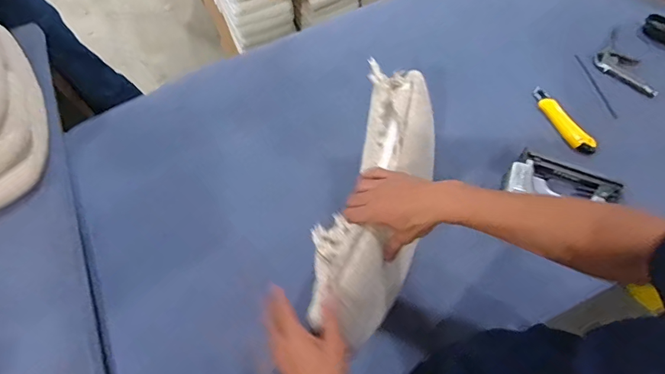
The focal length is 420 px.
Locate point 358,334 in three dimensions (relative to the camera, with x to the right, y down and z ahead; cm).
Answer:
(3.5, 20.3, 58.1)

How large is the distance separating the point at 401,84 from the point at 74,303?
666mm

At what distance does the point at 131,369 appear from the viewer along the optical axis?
2.250 feet

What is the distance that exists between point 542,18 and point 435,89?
29.9cm

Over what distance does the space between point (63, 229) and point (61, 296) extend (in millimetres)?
125

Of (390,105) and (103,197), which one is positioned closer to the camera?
(390,105)

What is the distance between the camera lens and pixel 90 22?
6.788 ft

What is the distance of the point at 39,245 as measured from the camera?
76.8 centimetres

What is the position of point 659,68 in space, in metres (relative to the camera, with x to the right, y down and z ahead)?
(0.668, -0.242, 0.864)

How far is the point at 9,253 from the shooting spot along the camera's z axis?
76.1 centimetres

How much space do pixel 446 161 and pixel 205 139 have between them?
49.2 centimetres

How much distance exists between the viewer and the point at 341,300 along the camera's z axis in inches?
20.70

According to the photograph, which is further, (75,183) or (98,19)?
(98,19)

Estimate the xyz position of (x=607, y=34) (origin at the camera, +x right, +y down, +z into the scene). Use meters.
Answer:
(0.582, -0.323, 0.897)

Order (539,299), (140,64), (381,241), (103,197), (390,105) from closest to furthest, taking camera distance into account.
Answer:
(381,241)
(390,105)
(539,299)
(103,197)
(140,64)

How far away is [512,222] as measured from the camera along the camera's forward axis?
47.1 centimetres

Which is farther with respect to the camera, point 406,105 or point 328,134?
point 328,134

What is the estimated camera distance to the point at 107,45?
1975mm

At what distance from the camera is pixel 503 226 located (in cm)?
47.6

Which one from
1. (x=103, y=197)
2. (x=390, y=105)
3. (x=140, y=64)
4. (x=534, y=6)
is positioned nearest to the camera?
(x=390, y=105)

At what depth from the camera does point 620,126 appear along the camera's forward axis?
0.824 meters

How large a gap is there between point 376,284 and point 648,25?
2.765ft

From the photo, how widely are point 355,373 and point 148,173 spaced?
1.795 ft
